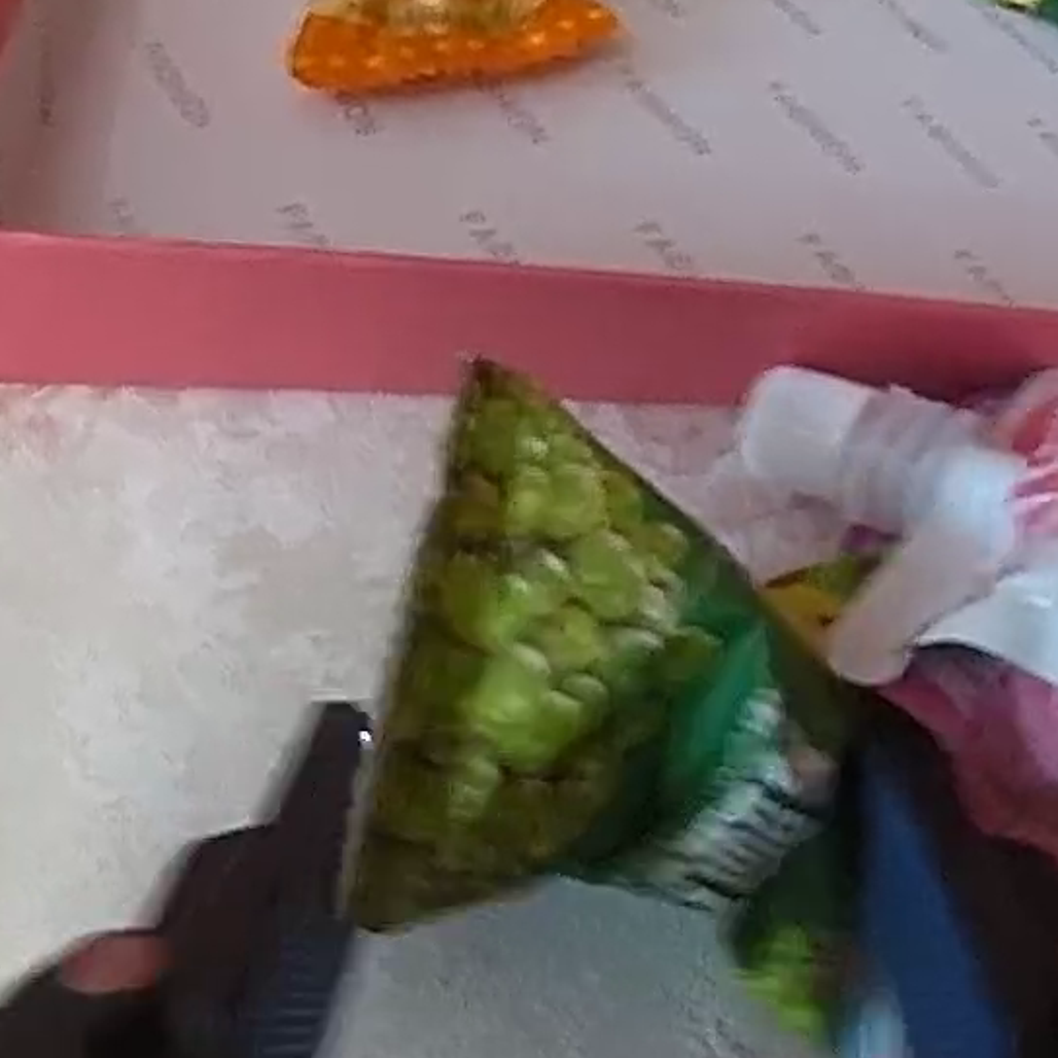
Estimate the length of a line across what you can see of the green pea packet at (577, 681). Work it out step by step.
Real size ≈ 4.3 cm
Edge pixels: (395, 639), (844, 743)
Size in pixels = √((844 − 395)² + (743 − 639)²) = 461 px
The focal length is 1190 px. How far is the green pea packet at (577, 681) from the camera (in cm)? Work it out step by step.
Distance from the camera = focal length × real size ÷ size in pixels = 1190 × 4.3 ÷ 461 = 11.1 cm
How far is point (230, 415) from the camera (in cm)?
15.2
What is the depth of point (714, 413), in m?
0.16
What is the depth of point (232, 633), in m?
0.14
